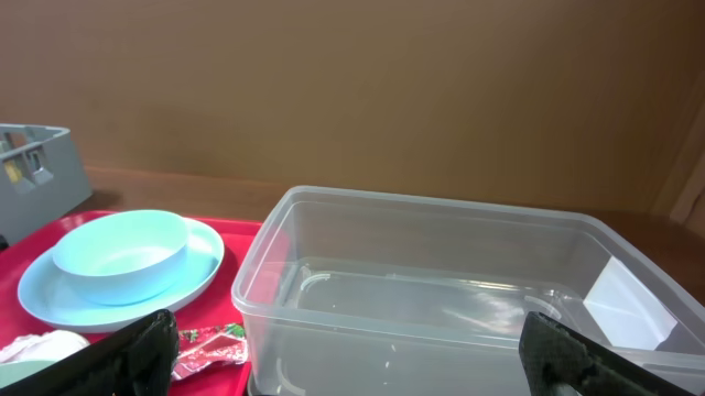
Scanning this image right to left, as in Arabic, would you reach the light blue plate at 52,303 before or after the centre? Answer: after
To reach the red tray at 212,311 from the image centre, should the gripper move away from or towards the image's right edge? Answer: away from
